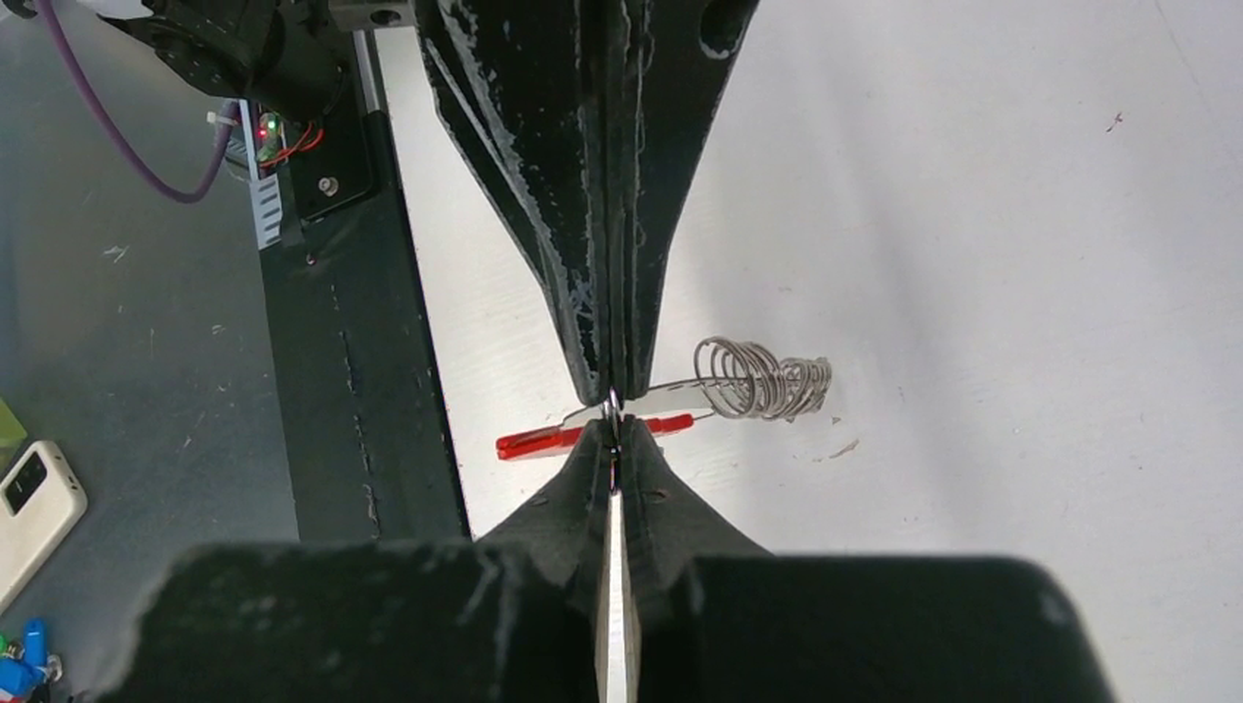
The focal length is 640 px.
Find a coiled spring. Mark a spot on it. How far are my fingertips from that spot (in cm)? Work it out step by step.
Where the fingertips would meet: at (616, 433), depth ≈ 14.9 cm
Coiled spring: at (757, 387), depth ≈ 35.3 cm
Forward = object depth - fingertip depth = 35.3 - 14.9 = 20.4 cm
Right of the fingertips ≈ 7.6 cm
Down from the fingertips ≈ -0.1 cm
Distance = √(forward² + right² + down²) = √(20.4² + 7.6² + (-0.1)²) = 21.8 cm
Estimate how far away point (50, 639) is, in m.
0.51
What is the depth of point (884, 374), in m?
0.34
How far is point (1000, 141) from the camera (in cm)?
33.7
